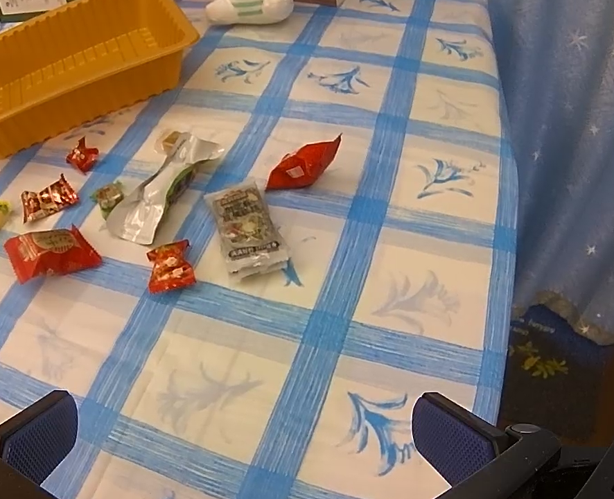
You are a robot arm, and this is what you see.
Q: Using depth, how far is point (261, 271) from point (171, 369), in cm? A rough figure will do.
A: 9 centimetres
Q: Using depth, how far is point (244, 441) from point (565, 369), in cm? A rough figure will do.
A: 105 centimetres
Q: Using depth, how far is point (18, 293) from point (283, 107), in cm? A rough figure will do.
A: 30 centimetres
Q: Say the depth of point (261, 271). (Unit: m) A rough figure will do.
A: 0.37 metres
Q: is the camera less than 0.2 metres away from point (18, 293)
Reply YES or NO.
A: NO
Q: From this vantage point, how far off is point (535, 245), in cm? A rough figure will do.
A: 99 centimetres
